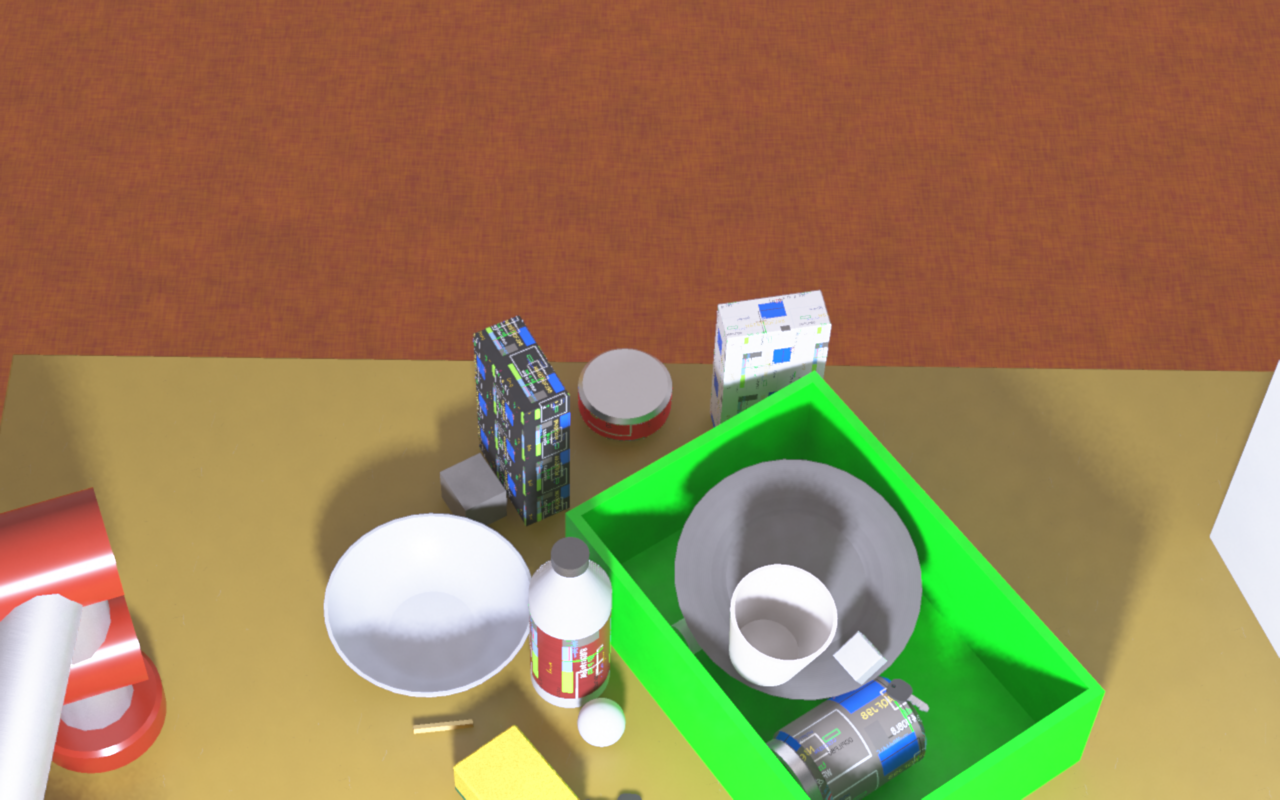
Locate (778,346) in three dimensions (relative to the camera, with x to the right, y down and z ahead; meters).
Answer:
(0.119, -0.046, 2.136)

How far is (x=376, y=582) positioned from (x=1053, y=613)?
586 mm

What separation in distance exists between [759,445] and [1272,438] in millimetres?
434

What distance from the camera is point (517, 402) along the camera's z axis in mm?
2057

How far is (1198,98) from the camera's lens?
3567 mm

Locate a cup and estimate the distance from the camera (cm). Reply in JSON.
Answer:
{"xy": [779, 623], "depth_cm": 203.5}

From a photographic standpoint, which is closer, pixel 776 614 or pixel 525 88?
pixel 776 614

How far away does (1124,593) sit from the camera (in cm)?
216.6

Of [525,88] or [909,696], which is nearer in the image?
[909,696]

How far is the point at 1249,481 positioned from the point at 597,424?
0.571 metres

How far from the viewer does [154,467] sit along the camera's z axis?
2.218 metres

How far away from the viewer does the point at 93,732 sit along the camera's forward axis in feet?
6.648

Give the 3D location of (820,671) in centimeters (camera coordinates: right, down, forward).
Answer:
(14.7, 22.1, 202.5)

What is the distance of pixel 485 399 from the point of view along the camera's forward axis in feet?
7.044

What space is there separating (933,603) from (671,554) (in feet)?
0.759

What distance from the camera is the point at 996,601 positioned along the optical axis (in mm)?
2041

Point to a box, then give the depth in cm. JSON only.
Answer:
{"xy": [523, 420], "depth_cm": 205.6}

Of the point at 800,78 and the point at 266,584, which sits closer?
the point at 266,584

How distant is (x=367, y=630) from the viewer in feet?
6.942
